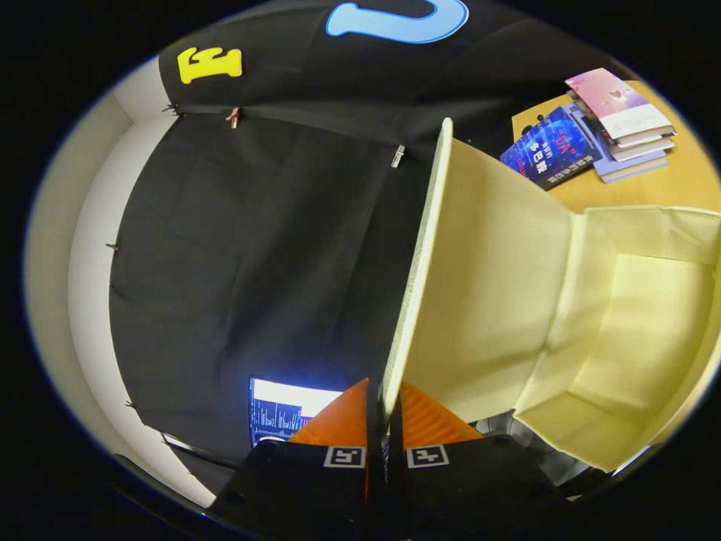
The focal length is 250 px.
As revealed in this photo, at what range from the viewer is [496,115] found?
57.7 cm

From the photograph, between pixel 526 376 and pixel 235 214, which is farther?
pixel 235 214

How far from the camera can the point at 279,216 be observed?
0.82 metres

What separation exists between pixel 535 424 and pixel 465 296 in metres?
0.24

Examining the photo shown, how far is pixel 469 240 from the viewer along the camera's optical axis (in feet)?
0.51

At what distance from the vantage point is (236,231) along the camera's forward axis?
79.8cm

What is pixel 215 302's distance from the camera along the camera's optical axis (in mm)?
797

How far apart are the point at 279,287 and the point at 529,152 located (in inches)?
34.62

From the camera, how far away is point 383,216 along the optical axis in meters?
0.89

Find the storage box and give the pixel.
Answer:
[619, 330]

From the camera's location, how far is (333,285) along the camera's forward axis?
2.875 ft

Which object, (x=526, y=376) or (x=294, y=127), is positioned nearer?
(x=526, y=376)

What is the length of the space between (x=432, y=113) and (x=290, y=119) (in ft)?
1.75

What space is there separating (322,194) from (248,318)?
57.7 cm

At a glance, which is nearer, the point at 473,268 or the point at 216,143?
the point at 473,268

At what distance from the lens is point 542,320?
19.5 cm

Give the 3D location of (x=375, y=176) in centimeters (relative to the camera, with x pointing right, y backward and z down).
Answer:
(4.8, -86.8, -40.8)

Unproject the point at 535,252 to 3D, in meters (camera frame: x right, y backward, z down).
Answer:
(0.152, -0.176, -0.020)
